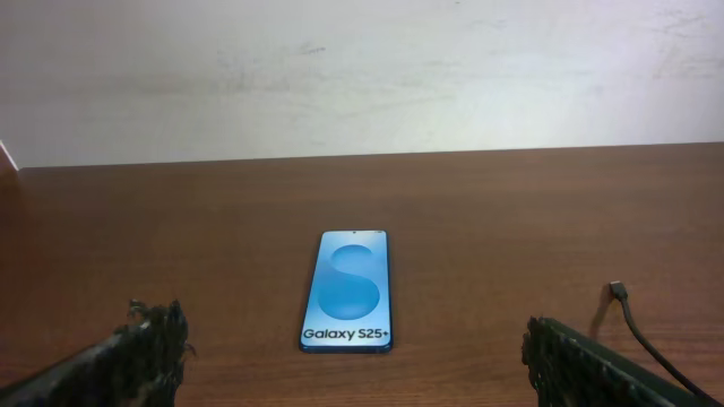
Prompt: Side offset from my fingertips to the phone (millimeters)? Return JSON. Count right as positive.
Response: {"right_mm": -12}

Prompt: How much more must the gripper move forward for its fingers to be level with the phone (millimeters)? Return JSON.
Response: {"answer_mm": 171}

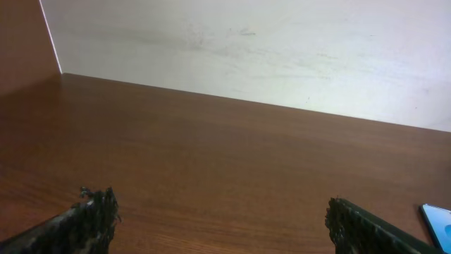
Prompt: Side offset from my fingertips to the phone (millimeters)? Return JSON. Positive means right.
Response: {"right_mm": 304}

Prompt: How much more must the gripper move forward for its fingers to be level with the phone (millimeters)? Return JSON.
Response: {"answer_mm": 169}

